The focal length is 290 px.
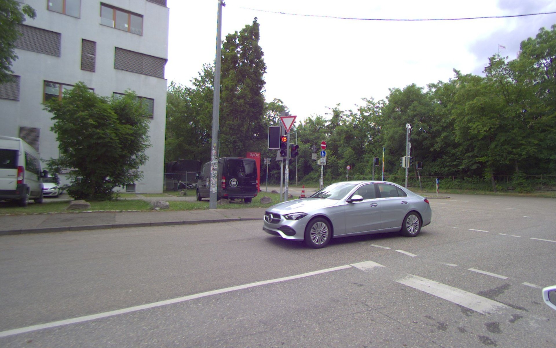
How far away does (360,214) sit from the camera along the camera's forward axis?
661cm

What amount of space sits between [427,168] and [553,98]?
1282cm

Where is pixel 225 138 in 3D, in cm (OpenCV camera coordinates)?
(-432, -283, 2242)

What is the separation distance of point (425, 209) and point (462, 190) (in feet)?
85.2

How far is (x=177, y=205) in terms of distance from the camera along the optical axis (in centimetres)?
1192

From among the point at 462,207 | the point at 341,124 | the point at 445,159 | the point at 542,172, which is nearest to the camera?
the point at 462,207

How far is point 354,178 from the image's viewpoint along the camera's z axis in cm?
4399

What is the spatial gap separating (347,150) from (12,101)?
130 feet

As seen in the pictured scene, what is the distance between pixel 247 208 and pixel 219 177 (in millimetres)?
2578

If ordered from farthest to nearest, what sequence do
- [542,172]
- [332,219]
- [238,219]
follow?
[542,172] → [238,219] → [332,219]

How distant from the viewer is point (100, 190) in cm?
1427

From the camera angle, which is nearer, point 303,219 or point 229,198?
point 303,219

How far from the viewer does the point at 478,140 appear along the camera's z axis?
28105 mm

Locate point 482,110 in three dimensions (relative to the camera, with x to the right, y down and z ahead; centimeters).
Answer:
(1882, -586, 2653)

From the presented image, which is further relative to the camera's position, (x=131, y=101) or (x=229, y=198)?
(x=229, y=198)

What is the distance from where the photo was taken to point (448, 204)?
1564 cm

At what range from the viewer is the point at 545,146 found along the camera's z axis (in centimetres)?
2825

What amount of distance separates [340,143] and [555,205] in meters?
34.7

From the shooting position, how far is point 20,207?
9808 millimetres

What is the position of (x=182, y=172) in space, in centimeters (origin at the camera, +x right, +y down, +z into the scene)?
(-1060, -38, 3087)

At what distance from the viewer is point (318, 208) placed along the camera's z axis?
648 cm

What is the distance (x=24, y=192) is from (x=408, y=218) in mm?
13287

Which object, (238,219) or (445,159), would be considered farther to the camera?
(445,159)
